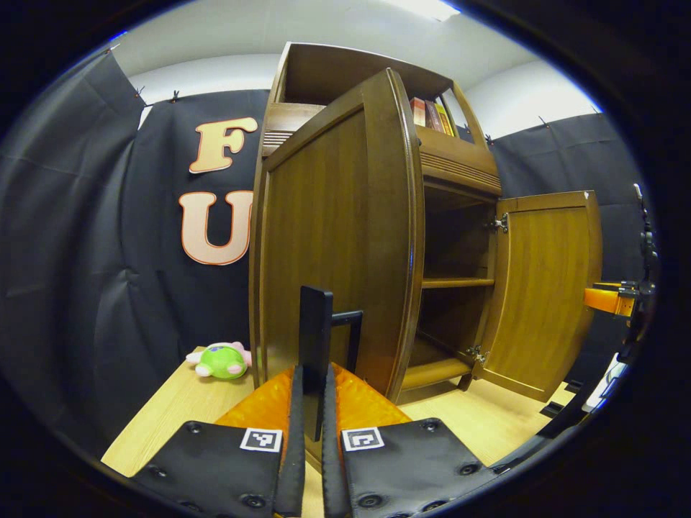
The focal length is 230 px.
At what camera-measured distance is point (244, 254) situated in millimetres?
816

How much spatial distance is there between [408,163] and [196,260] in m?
0.89

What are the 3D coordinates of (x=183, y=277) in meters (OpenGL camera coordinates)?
(-0.643, -0.084, -0.757)

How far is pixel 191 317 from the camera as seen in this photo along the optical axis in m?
0.78

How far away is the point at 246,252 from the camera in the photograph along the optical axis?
2.685 ft

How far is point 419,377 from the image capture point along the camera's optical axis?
502 mm

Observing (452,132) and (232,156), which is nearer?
(452,132)

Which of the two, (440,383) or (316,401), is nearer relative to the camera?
(316,401)

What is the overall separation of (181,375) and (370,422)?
2.334 ft

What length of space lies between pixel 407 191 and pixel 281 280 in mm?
217

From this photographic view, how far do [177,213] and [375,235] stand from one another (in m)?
0.92

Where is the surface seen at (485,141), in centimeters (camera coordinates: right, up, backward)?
(43.3, 38.7, -50.4)

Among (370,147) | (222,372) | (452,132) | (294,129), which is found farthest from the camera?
(452,132)

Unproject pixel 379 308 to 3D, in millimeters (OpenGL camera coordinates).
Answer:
(21, -33, -134)

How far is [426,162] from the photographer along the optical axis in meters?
0.41

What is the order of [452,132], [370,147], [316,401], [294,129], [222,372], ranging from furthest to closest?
[452,132] > [222,372] > [294,129] > [370,147] > [316,401]

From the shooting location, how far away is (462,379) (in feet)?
1.77

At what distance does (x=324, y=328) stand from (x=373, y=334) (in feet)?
0.13

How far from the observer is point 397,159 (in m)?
0.12

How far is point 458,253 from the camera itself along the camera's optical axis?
643mm

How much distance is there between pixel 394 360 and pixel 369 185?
0.404 ft

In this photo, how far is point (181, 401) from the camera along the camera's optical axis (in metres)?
0.35

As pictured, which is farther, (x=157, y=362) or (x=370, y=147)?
(x=157, y=362)
